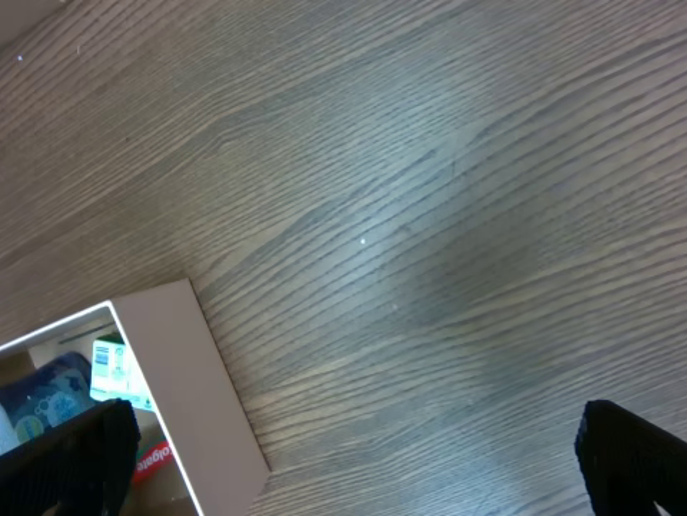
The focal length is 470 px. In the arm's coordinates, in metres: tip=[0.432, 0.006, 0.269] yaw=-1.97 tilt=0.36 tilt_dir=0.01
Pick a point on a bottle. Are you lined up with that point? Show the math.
Bottle: at (0, 416)
Going straight down, the gripper lands at: (404, 266)
Gap right in the picture: about -0.284 m
Gap up in the picture: about -0.104 m
Picture right, in the arm's axes = (cos(yaw), sin(yaw)) = (cos(-1.97), sin(-1.97)) = (-0.389, -0.921)
Picture up, in the arm's axes = (-sin(yaw), cos(yaw)) = (0.921, -0.389)
Move = gap right * picture right + gap up * picture up = -0.284 * (-0.389, -0.921) + (-0.104) * (0.921, -0.389) = (0.015, 0.302) m
Target = tip + move = (0.432, 0.006) + (0.015, 0.302) = (0.447, 0.308) m
Distance to move = sqrt(0.015^2 + 0.302^2) = 0.302 m
Lined up (within 0.02 m)? 0.302 >= 0.02, so no
